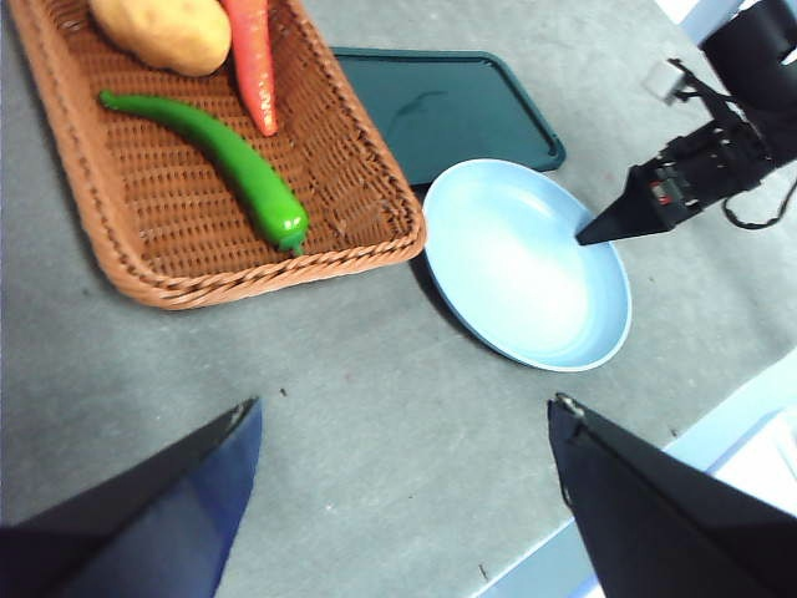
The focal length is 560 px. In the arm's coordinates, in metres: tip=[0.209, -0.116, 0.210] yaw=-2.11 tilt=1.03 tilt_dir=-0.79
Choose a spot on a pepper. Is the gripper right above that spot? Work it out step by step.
Pepper: pixel (224, 156)
Where the gripper would land: (253, 572)
Error right in the image ≈ -0.063 m
Error up in the image ≈ 0.232 m
Image right, in the arm's axes = (cos(yaw), sin(yaw)) = (cos(-2.11), sin(-2.11)) = (-0.513, -0.858)
Image up, in the arm's axes = (-sin(yaw), cos(yaw)) = (0.858, -0.513)
Move = error right × image right + error up × image up = -0.063 × (-0.513, -0.858) + 0.232 × (0.858, -0.513) = (0.231, -0.065) m
Target = tip + move = (0.209, -0.116) + (0.231, -0.065) = (0.440, -0.181) m
Distance to move = √(0.231² + (-0.065)²) = 0.240 m
Lined up (within 0.02 m)? 0.240 ≥ 0.02, so no
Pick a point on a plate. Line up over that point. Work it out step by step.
Plate: pixel (529, 268)
Where the gripper would land: (253, 572)
Error right in the image ≈ 0.196 m
Error up in the image ≈ 0.249 m
Image right, in the arm's axes = (cos(yaw), sin(yaw)) = (cos(-2.11), sin(-2.11)) = (-0.513, -0.858)
Image up, in the arm's axes = (-sin(yaw), cos(yaw)) = (0.858, -0.513)
Move = error right × image right + error up × image up = 0.196 × (-0.513, -0.858) + 0.249 × (0.858, -0.513) = (0.113, -0.296) m
Target = tip + move = (0.209, -0.116) + (0.113, -0.296) = (0.322, -0.412) m
Distance to move = √(0.113² + (-0.296)²) = 0.317 m
Lined up before moving (within 0.02 m)? 0.317 ≥ 0.02, so no
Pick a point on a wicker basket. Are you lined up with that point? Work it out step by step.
Wicker basket: pixel (150, 280)
Where the gripper would land: (253, 572)
Error right in the image ≈ -0.079 m
Error up in the image ≈ 0.110 m
Image right, in the arm's axes = (cos(yaw), sin(yaw)) = (cos(-2.11), sin(-2.11)) = (-0.513, -0.858)
Image up, in the arm's axes = (-sin(yaw), cos(yaw)) = (0.858, -0.513)
Move = error right × image right + error up × image up = -0.079 × (-0.513, -0.858) + 0.110 × (0.858, -0.513) = (0.135, 0.011) m
Target = tip + move = (0.209, -0.116) + (0.135, 0.011) = (0.344, -0.105) m
Distance to move = √(0.135² + 0.011²) = 0.135 m
Lined up (within 0.02 m)? 0.135 ≥ 0.02, so no
